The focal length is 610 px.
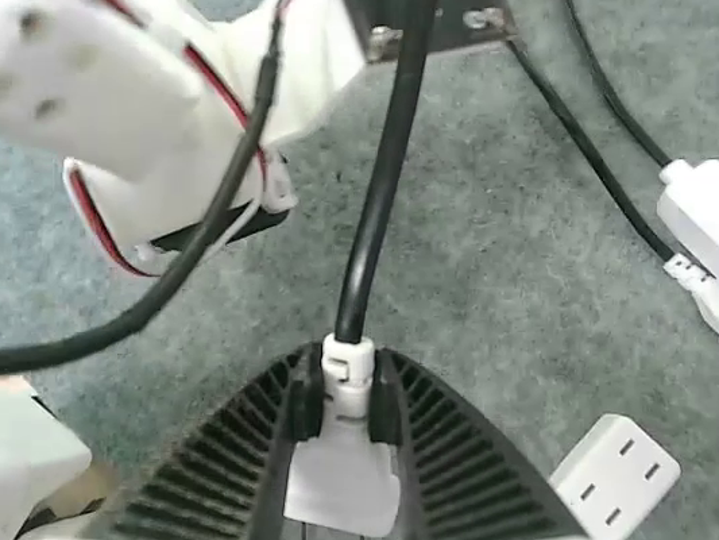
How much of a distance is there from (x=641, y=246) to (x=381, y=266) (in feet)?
0.366

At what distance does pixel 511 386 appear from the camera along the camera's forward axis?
24.9 cm

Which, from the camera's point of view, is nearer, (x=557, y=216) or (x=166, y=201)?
(x=166, y=201)

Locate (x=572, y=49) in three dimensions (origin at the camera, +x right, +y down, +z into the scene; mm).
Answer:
(97, -101, 274)

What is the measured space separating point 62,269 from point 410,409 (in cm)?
21.6

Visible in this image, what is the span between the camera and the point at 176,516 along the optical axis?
84 mm

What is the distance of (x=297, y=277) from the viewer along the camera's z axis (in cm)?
26.6

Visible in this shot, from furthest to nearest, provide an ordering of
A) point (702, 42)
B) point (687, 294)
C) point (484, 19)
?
1. point (702, 42)
2. point (687, 294)
3. point (484, 19)

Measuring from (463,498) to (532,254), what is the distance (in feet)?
0.601

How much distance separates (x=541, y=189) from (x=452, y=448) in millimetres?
186

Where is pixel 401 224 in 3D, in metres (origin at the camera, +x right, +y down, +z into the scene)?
(0.018, -0.020, 0.266)

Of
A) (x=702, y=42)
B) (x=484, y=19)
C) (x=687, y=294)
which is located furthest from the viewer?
(x=702, y=42)

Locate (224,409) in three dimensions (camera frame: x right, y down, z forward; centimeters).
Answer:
(-2.3, 2.4, 10.6)

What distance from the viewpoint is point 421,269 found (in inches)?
10.27

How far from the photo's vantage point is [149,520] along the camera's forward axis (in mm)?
83

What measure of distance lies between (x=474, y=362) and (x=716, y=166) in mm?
126

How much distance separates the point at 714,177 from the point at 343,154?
155mm

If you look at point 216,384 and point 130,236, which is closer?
point 130,236

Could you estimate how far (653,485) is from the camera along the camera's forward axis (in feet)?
0.724

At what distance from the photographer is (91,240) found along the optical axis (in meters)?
0.276

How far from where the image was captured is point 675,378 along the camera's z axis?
0.243 m

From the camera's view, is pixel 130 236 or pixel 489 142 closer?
pixel 130 236

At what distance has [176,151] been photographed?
14.9cm
